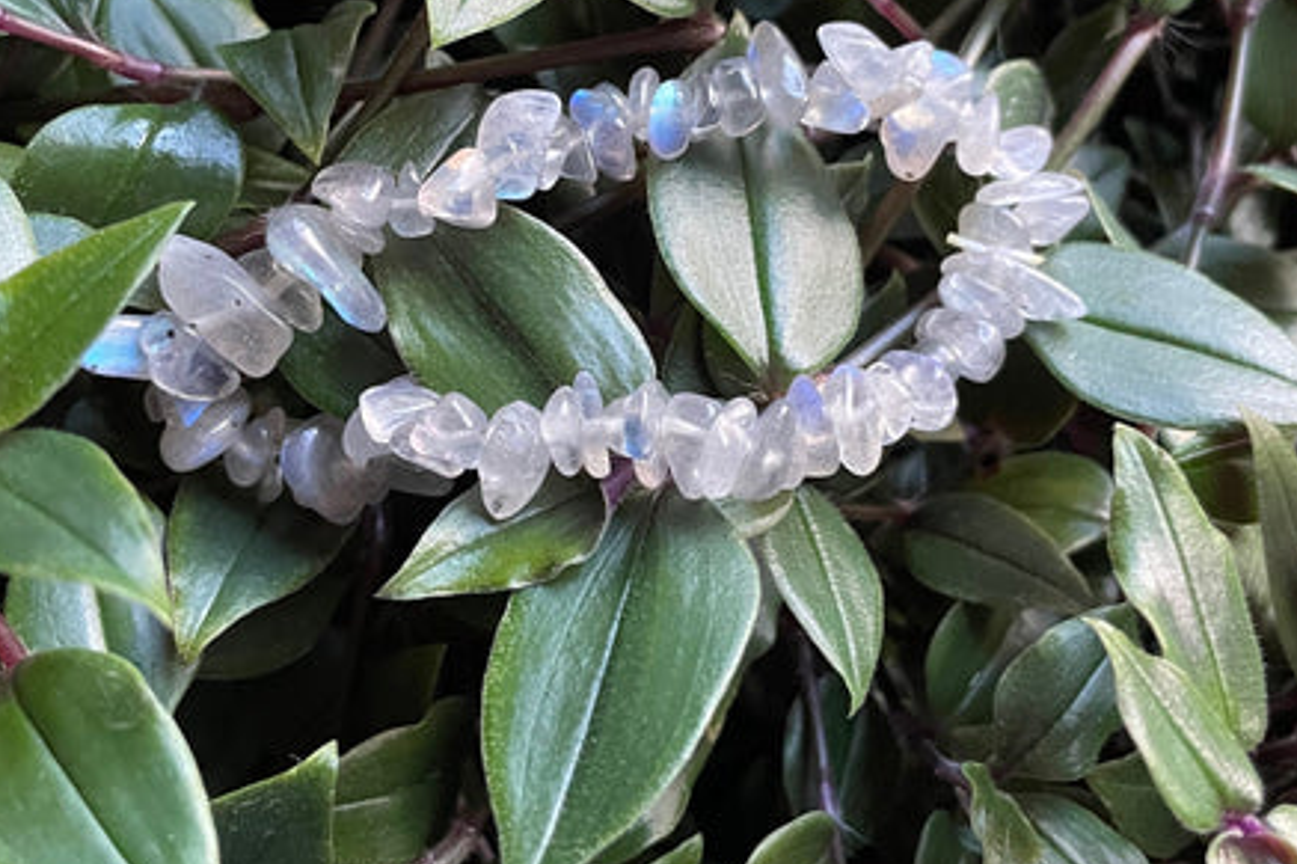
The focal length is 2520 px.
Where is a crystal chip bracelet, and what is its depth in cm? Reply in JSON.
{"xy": [592, 423], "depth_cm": 18.0}
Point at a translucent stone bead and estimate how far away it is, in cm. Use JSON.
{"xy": [221, 304], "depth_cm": 18.3}
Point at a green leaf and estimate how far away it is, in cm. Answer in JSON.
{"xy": [609, 687], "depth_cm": 17.6}
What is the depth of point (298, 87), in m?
0.195
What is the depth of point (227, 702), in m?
0.204
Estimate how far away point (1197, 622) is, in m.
0.187
